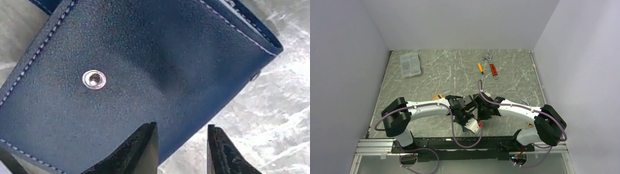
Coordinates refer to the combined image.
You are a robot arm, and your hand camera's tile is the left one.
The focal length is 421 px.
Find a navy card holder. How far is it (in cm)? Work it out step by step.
Position in the image: (148, 59)
Endpoints: (53, 12), (188, 139)
Size in pixels = √((188 - 53)² + (139 - 12)²) = 185 px
Real size ≈ 7.5 cm
Depth = focal length · real size / size in pixels = 421 · 7.5 / 185 = 17.1 cm
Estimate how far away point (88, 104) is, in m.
0.172
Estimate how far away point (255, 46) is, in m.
0.159
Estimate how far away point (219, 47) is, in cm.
15.8
